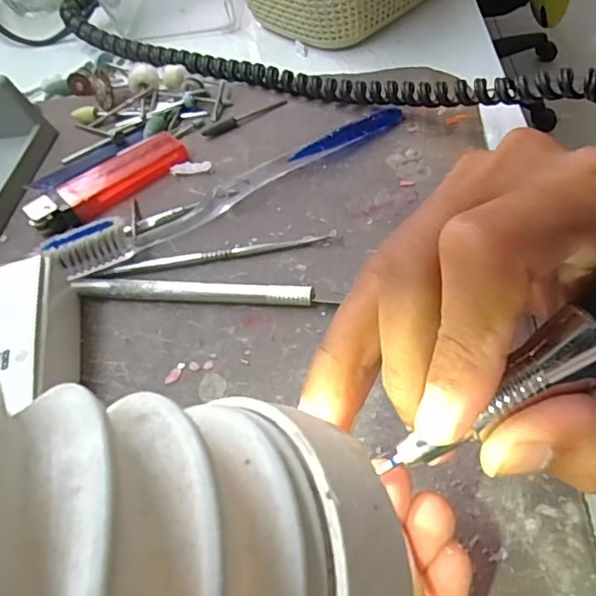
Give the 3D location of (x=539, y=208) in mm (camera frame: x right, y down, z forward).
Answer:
(51, -19, 114)

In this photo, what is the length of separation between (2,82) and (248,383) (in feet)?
0.738

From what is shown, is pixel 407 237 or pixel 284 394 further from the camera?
pixel 284 394

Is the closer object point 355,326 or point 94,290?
point 355,326

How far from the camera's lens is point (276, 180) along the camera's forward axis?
0.294 meters

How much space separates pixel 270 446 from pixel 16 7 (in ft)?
1.663

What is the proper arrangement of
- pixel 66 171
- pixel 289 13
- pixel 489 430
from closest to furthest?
pixel 489 430, pixel 66 171, pixel 289 13

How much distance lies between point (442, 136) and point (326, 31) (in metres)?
0.119

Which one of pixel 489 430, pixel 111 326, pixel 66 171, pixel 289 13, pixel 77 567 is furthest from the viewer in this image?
pixel 289 13

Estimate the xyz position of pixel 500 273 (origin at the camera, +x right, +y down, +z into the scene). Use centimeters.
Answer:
(4.0, -0.5, 11.0)

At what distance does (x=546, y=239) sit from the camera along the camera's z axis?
0.372 ft

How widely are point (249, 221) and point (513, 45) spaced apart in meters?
1.529

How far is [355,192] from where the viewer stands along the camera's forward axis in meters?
0.280

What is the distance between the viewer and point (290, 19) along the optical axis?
0.363 metres

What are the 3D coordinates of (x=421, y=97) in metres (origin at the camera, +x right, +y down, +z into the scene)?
(0.064, -0.105, 0.285)

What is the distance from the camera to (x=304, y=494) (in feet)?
0.276

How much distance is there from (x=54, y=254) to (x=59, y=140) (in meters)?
0.129

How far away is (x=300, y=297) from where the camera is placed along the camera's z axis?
9.54 inches

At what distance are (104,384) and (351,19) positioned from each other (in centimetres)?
25.6

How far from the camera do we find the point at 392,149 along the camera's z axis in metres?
0.294

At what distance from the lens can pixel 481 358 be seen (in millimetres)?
118

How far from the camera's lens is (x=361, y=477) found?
9.2cm

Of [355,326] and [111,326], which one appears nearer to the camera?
[355,326]
